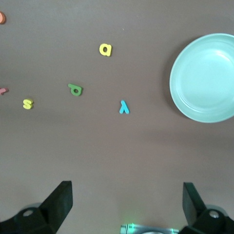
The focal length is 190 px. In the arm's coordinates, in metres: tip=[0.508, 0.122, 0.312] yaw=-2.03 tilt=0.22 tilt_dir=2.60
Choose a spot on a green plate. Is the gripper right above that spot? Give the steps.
Green plate: at (213, 77)
Going straight down, the gripper lands at: (137, 100)
Offset right in the picture ≈ 0.178 m
Offset up in the picture ≈ 0.055 m
Picture right, in the arm's axes = (cos(yaw), sin(yaw)) = (cos(-2.03), sin(-2.03)) = (-0.443, -0.896)
Picture up, in the arm's axes = (-sin(yaw), cos(yaw)) = (0.896, -0.443)
Move = offset right * picture right + offset up * picture up = 0.178 * (-0.443, -0.896) + 0.055 * (0.896, -0.443) = (-0.030, -0.184) m
New position = tip + move = (0.508, 0.122) + (-0.030, -0.184) = (0.478, -0.062) m
Length of the move = sqrt((-0.030)^2 + (-0.184)^2) = 0.186 m
Lined up (within 0.02 m)? 0.186 >= 0.02, so no
